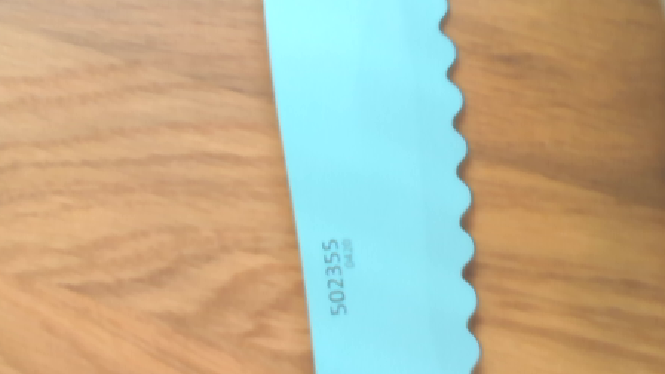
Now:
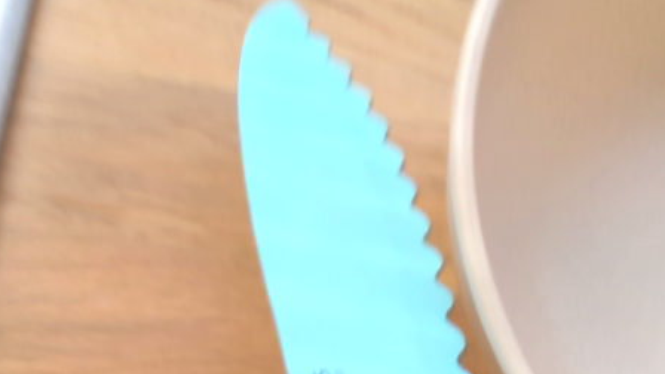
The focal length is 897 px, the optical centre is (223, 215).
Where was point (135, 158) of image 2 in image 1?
out of view
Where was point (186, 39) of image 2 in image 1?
out of view
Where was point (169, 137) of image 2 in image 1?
out of view
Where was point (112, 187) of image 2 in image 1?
out of view
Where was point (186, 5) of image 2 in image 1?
out of view
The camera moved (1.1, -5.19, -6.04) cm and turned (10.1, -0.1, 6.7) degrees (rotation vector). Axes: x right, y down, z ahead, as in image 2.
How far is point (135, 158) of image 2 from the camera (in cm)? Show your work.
Same point in image 1: out of view, so can't triangulate
Estimated depth: about 26.7 cm
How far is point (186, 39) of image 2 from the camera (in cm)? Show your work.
Same point in image 1: out of view, so can't triangulate
Estimated depth: about 27.6 cm
